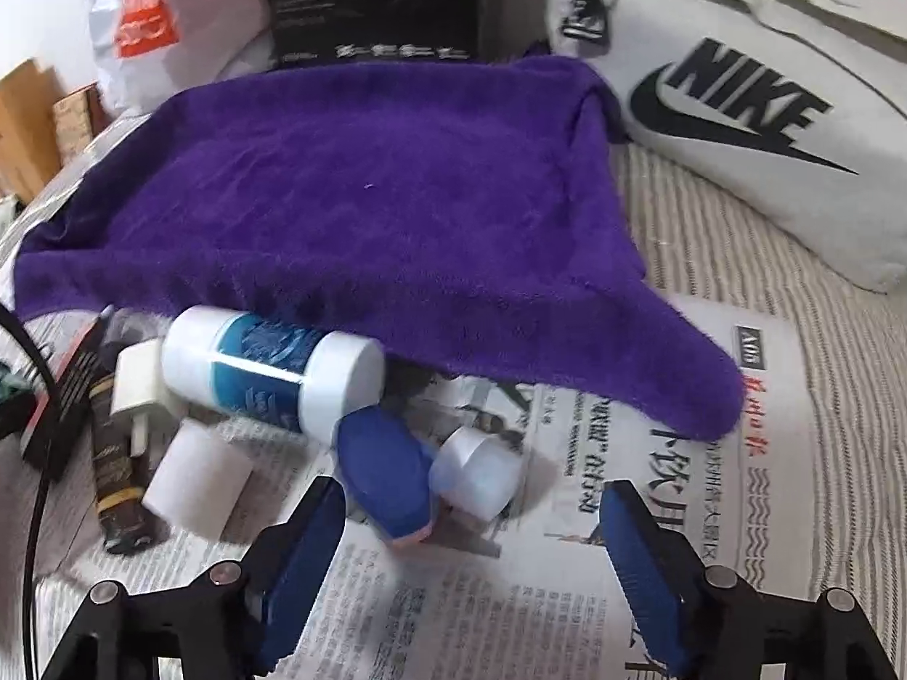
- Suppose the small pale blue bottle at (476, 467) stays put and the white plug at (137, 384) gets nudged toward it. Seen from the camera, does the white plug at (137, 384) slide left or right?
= right
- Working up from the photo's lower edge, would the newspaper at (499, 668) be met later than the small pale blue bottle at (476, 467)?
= no
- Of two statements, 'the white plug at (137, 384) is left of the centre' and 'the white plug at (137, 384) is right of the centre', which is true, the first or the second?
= the first
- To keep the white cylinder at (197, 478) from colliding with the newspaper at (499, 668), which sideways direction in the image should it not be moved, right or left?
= right
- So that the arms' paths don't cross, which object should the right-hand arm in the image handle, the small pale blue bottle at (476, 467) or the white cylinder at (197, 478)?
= the small pale blue bottle
